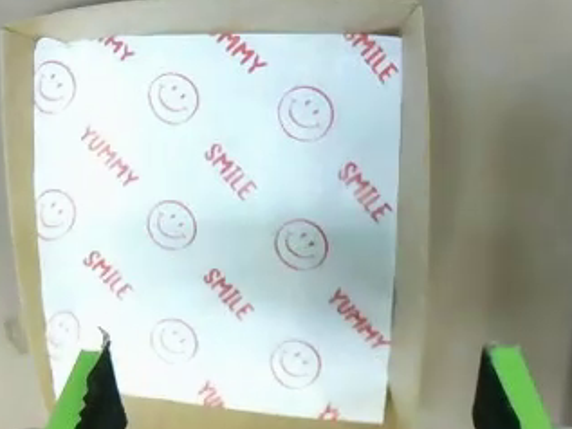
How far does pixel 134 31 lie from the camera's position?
0.211 m

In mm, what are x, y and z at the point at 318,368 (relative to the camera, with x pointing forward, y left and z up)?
(229, -12, -55)

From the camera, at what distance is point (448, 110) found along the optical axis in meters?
0.199

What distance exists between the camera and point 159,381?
0.795 ft

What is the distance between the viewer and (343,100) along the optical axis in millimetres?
204

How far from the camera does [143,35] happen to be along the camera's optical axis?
0.211 meters

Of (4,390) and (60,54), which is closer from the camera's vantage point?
(60,54)

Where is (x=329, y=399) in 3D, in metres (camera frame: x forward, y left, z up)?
(0.230, -0.016, -0.067)

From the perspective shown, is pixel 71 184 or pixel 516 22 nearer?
pixel 516 22

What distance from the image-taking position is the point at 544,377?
21.3 cm

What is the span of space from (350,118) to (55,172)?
106 millimetres

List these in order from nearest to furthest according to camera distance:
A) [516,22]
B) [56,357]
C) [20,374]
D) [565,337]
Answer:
[516,22]
[565,337]
[56,357]
[20,374]

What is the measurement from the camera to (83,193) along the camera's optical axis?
0.755 ft

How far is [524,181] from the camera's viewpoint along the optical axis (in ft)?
0.653

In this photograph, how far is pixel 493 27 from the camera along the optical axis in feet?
0.621

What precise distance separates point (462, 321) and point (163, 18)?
14.3cm

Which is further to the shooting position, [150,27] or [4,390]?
[4,390]

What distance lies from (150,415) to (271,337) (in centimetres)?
5.9

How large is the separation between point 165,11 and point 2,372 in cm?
17.1

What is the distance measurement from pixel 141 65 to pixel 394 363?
0.135 m

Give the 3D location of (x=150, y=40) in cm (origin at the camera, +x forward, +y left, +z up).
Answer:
(21.1, 4.6, 5.8)

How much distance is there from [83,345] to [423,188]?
0.450ft

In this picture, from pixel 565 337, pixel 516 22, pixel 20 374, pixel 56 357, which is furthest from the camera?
pixel 20 374
